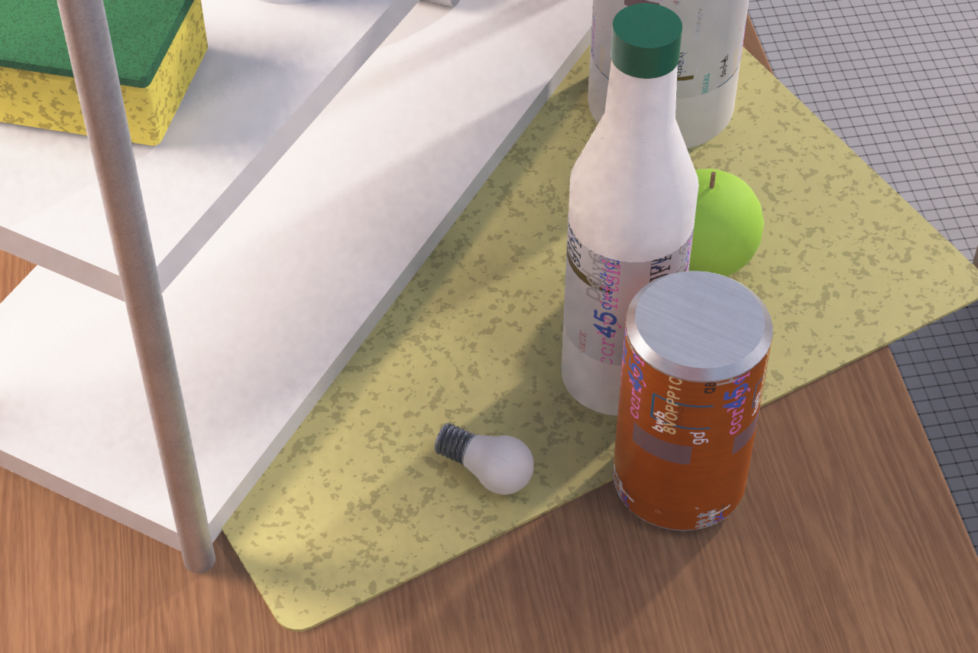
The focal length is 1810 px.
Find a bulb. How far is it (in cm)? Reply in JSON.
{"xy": [488, 458], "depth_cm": 87.8}
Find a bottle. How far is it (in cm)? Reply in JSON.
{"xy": [626, 203], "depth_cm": 81.9}
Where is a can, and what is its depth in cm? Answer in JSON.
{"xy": [689, 398], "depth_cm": 80.0}
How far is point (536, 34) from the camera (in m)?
1.11
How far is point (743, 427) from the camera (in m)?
0.83
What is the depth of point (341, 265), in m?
0.98
